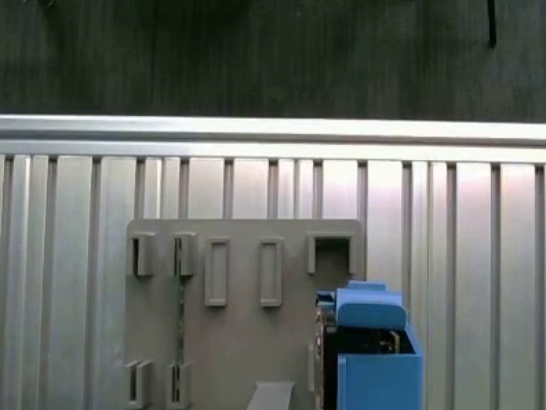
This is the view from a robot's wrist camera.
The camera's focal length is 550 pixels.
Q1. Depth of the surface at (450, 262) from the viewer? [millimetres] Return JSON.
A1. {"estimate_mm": 470}

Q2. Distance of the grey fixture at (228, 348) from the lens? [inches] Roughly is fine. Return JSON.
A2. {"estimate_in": 18}

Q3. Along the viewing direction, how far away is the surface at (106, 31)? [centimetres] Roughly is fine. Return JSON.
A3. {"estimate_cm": 141}

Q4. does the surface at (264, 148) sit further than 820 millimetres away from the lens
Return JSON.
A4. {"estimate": false}

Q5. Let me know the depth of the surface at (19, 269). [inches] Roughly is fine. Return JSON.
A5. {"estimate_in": 20}

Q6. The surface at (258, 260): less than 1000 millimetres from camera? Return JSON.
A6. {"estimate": true}

